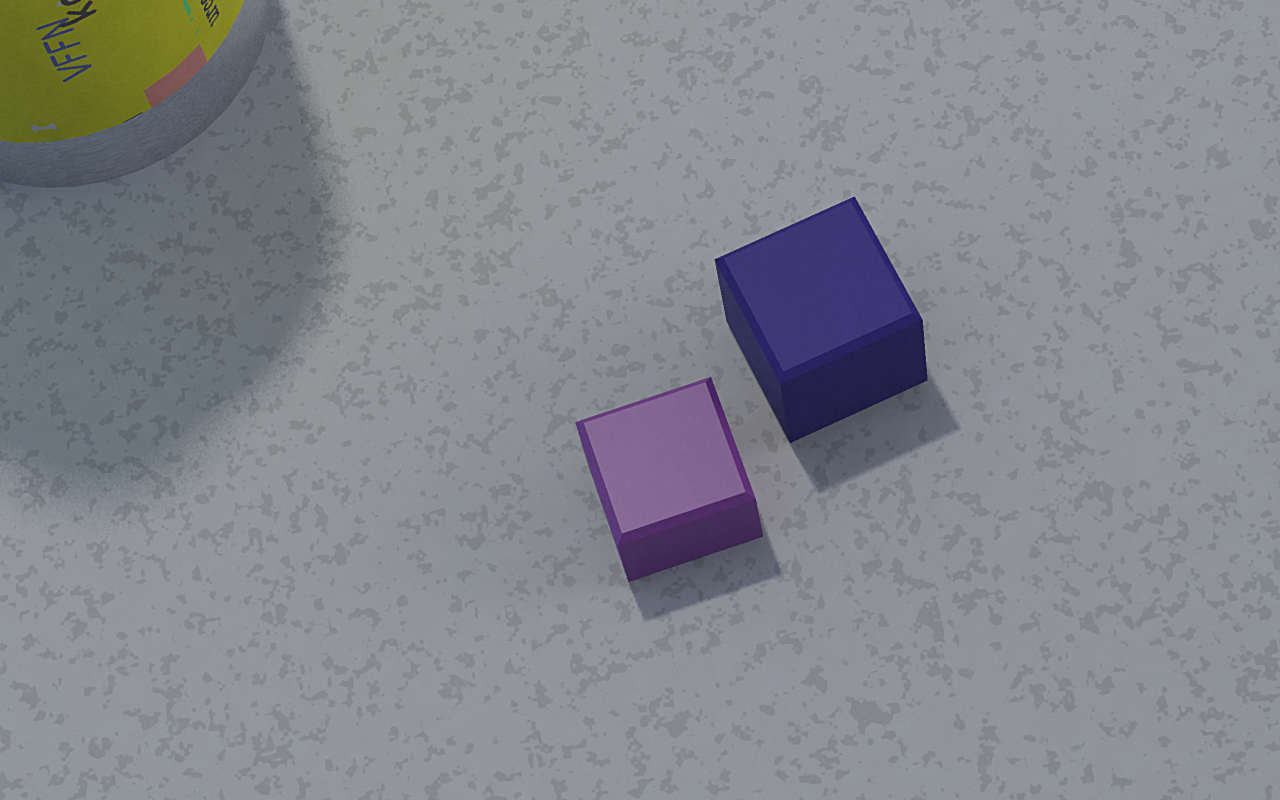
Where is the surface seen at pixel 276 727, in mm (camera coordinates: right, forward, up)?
(-54, 533, -49)

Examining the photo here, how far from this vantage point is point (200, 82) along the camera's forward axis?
56.9 centimetres

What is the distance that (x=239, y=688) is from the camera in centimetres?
53.7

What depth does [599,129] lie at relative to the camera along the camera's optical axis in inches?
22.49

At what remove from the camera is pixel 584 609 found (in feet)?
1.759

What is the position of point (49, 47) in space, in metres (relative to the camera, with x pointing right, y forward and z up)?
(-0.089, 0.540, 0.053)

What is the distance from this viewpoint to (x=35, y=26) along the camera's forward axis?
0.534 meters

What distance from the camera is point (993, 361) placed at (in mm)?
546

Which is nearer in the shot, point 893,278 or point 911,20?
point 893,278

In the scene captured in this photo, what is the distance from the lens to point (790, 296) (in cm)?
52.9

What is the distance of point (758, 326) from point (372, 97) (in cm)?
8.8

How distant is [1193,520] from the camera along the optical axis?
0.532 metres

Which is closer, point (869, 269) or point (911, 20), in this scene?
point (869, 269)

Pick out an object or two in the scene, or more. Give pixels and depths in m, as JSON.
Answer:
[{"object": "block", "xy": [670, 479], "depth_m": 0.526}]

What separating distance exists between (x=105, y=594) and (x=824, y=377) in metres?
0.115

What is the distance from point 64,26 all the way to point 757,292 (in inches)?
4.39

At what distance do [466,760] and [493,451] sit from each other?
0.164 feet
